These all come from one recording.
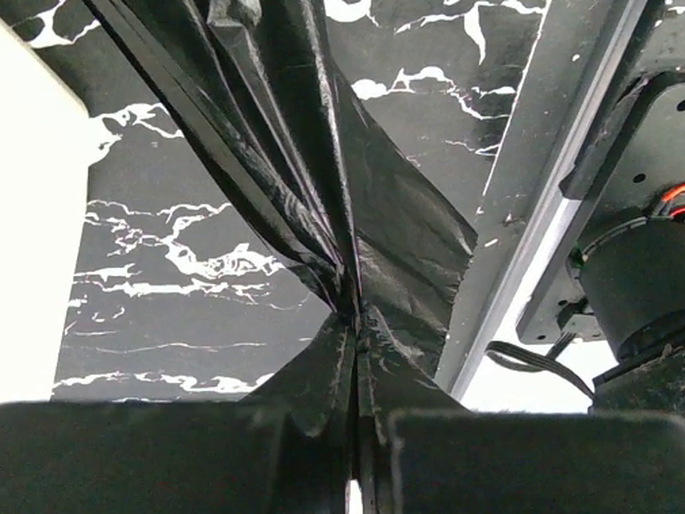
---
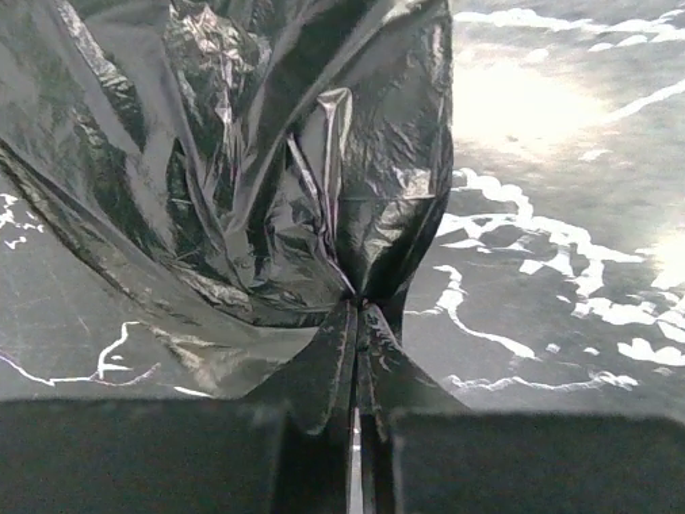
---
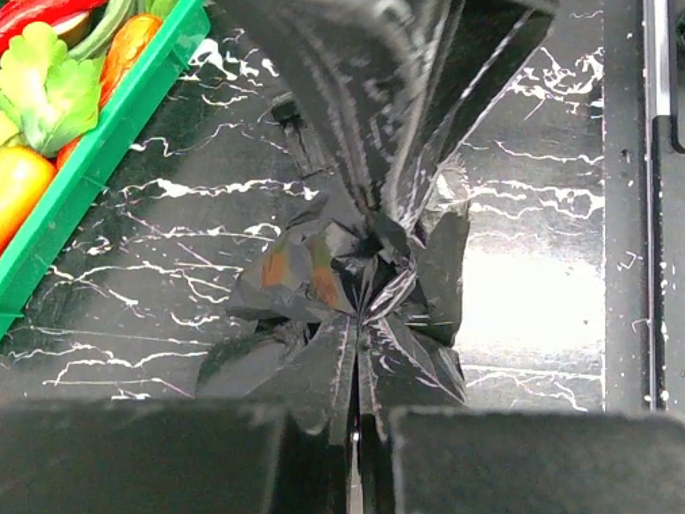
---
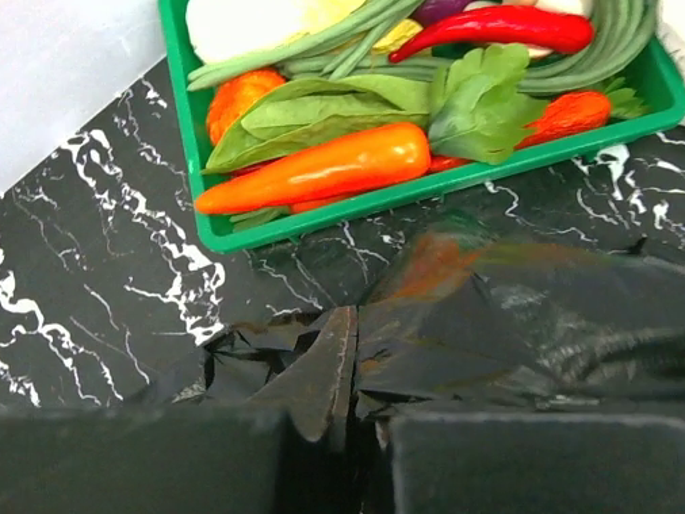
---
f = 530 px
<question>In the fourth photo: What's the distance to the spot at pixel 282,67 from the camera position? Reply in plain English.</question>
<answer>The spot at pixel 282,67 appears at a camera distance of 43.1 cm.</answer>
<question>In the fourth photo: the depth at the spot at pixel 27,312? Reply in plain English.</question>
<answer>From the lens, the spot at pixel 27,312 is about 48.0 cm away.</answer>
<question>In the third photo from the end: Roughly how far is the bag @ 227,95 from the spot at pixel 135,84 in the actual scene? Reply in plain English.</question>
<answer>Taking depth into account, the bag @ 227,95 and the spot at pixel 135,84 are 2.1 cm apart.</answer>
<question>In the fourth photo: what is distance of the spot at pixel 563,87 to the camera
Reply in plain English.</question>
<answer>The camera sees the spot at pixel 563,87 at a depth of 38.8 cm.</answer>
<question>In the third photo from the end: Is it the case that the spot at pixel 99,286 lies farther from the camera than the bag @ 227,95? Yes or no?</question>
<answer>Yes.</answer>
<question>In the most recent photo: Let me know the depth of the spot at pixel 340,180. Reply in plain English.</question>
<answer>The spot at pixel 340,180 lies at roughly 38.1 cm from the camera.</answer>
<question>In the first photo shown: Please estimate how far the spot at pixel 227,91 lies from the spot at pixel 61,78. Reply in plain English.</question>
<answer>Measured in 3D, the distance from the spot at pixel 227,91 to the spot at pixel 61,78 is 11.3 cm.</answer>
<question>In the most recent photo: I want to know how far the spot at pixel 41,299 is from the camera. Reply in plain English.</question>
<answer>From the look of it, the spot at pixel 41,299 is 48.0 cm from the camera.</answer>
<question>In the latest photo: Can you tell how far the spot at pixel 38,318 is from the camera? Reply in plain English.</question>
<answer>The distance between the lens and the spot at pixel 38,318 is 47.7 cm.</answer>
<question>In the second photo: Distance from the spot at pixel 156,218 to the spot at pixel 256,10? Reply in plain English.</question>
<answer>The distance separating the spot at pixel 256,10 and the spot at pixel 156,218 is roughly 5.6 cm.</answer>
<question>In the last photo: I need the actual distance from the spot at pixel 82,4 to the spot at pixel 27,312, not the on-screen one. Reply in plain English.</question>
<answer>Going straight from the spot at pixel 82,4 to the spot at pixel 27,312 covers 26.8 cm.</answer>
